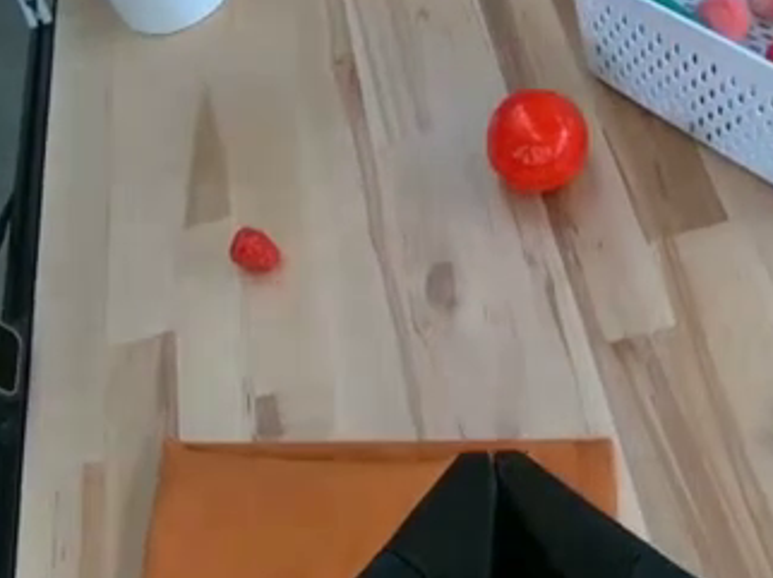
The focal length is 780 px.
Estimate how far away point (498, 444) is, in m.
0.377
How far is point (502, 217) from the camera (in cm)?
43.4
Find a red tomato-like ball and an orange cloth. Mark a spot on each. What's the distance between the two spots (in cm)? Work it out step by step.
Red tomato-like ball: at (536, 135), depth: about 40.5 cm
Orange cloth: at (279, 514), depth: about 37.2 cm
Difference across the image: about 22.9 cm
Depth difference = 40.5 - 37.2 = 3.3 cm
Distance = sqrt(difference across the image^2 + depth difference^2) = sqrt(22.9^2 + 3.3^2) = 23.1 cm
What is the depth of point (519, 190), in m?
0.426
